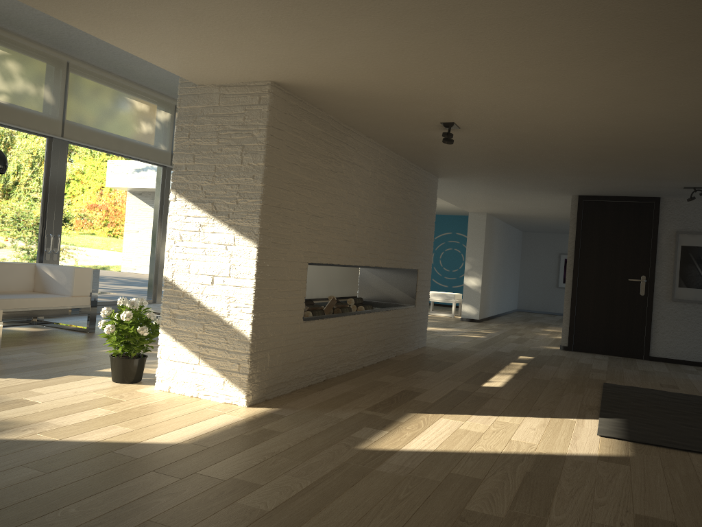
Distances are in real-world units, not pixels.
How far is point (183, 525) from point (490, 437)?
74.7 inches

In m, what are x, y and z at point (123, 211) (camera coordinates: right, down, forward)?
(-3.03, -0.59, 8.10)

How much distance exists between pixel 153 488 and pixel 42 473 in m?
0.46

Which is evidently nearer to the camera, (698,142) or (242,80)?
(242,80)

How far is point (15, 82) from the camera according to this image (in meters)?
6.48

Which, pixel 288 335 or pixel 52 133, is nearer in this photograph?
pixel 288 335

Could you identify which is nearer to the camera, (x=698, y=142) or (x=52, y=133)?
(x=698, y=142)

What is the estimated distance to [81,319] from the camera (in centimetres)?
712

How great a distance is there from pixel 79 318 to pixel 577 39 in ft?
20.9

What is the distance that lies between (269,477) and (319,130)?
2509 millimetres

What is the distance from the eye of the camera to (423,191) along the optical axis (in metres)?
6.55

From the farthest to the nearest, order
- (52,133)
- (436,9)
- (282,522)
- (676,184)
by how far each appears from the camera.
(52,133), (676,184), (436,9), (282,522)

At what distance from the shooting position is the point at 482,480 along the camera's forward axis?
8.73 feet

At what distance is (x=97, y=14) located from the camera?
279 centimetres

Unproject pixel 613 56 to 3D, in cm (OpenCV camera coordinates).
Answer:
(122, -92, 283)

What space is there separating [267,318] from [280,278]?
270mm

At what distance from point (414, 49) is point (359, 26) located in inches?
13.9

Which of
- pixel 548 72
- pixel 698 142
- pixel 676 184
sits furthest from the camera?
pixel 676 184

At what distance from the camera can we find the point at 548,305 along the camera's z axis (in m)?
14.6

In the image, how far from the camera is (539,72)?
3122 mm

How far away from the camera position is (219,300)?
3725 millimetres

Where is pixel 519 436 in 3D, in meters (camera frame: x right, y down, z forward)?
(0.95, 1.02, 3.44)

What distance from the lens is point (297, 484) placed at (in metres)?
2.45
